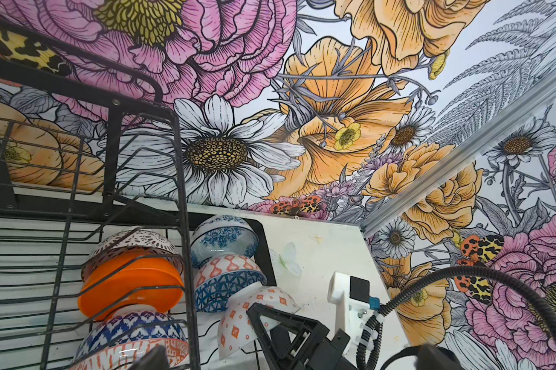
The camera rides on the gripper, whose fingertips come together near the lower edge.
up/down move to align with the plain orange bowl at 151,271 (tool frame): 4 inches down
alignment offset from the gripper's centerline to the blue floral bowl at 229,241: 5 inches left, 7 inches down
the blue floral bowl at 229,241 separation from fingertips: 16 inches
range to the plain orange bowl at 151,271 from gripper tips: 11 inches
